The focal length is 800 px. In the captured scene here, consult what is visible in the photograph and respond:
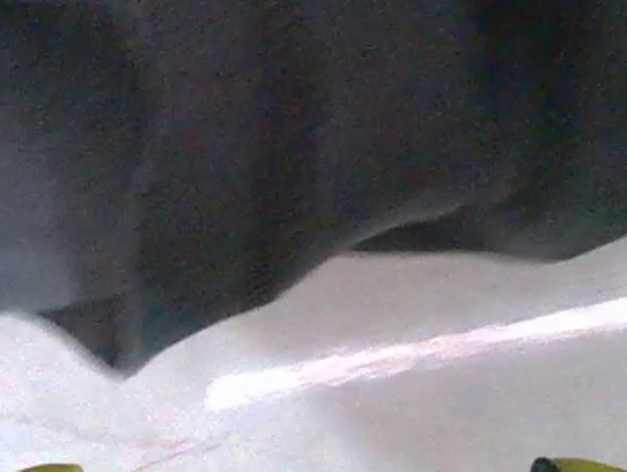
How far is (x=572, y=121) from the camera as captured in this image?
120mm

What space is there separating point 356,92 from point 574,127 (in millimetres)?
33

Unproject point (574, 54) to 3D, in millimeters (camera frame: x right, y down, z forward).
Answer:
(38, -27, 116)

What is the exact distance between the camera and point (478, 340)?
14.1 cm

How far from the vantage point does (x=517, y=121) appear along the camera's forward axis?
12.0cm

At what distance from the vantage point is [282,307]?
0.492 feet

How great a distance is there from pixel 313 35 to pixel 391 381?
6.7 centimetres

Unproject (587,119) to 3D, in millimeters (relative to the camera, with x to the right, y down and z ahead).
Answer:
(41, -17, 119)

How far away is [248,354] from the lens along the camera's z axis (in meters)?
0.157

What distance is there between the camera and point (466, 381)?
0.145 meters

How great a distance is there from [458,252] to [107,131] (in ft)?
0.200

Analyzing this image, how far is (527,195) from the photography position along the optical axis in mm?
125

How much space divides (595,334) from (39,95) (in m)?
0.099

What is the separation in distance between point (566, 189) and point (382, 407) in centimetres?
5.5

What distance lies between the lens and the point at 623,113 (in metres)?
0.118

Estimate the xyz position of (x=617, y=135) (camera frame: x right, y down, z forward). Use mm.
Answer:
(45, -15, 119)

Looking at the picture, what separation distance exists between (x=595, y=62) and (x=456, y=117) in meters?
0.022

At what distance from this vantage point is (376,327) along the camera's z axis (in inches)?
5.75
